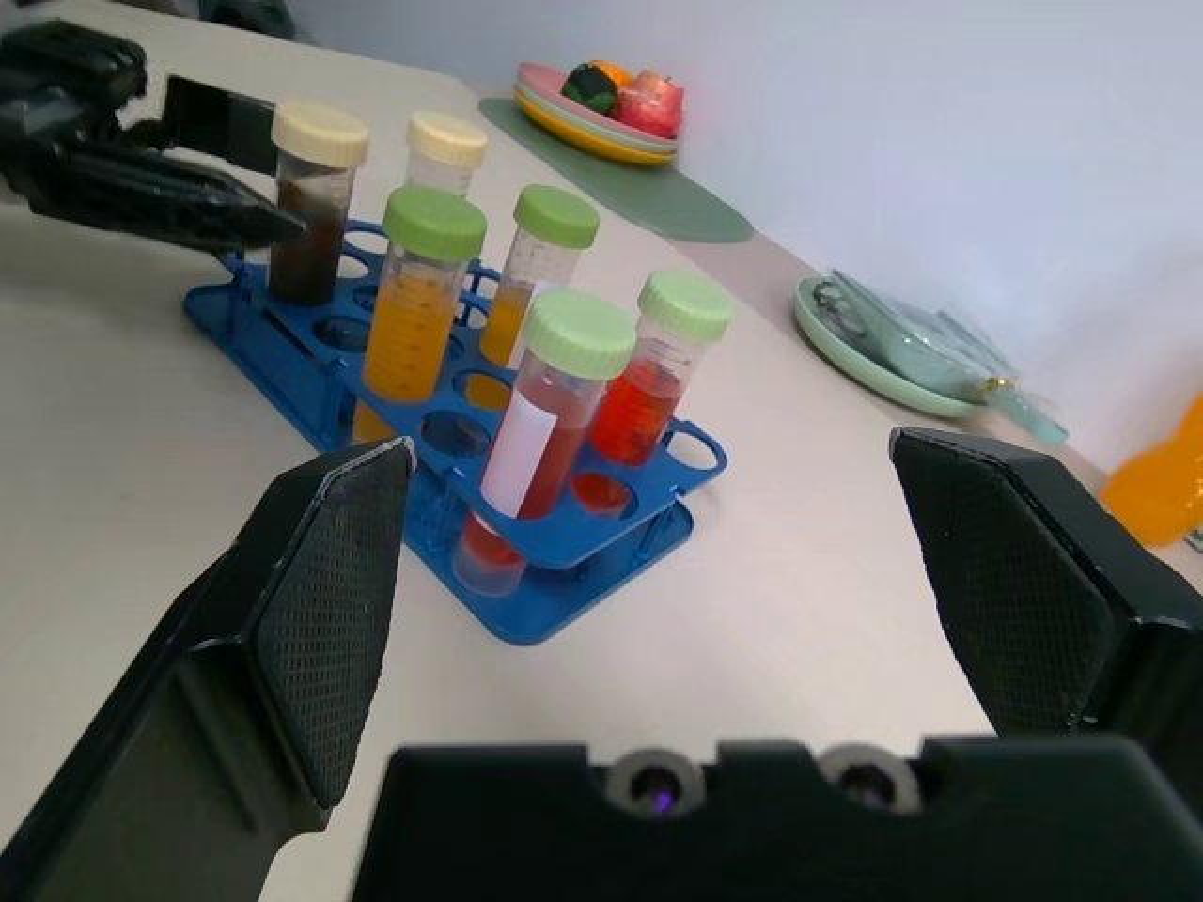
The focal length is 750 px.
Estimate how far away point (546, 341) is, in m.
0.221
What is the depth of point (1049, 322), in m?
0.626
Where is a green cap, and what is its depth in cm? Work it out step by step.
Location: (433, 224)
Endpoints: (385, 209), (483, 238)
Apparent size = sqrt((483 - 385)^2 + (238 - 209)^2) = 102 px
Actual size: about 3.3 cm
Distance from the camera = focal length * actual size / apparent size = 750 * 3.3 / 102 = 24.3 cm
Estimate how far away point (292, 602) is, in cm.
6.7
